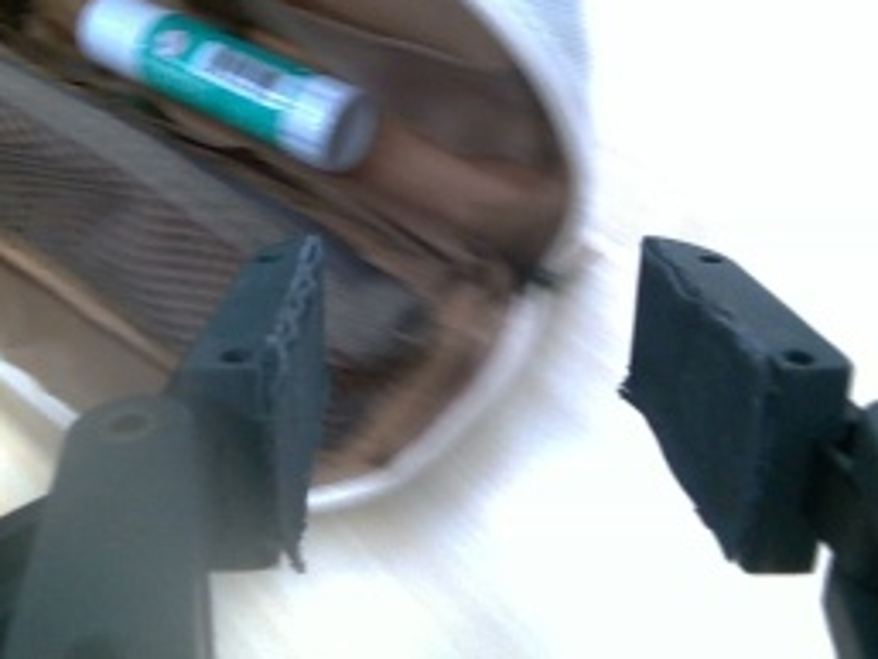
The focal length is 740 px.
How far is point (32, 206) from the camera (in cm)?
19.5
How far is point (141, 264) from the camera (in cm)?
17.4
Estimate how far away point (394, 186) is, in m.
0.201
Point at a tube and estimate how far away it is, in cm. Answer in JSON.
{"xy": [213, 76], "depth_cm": 20.8}
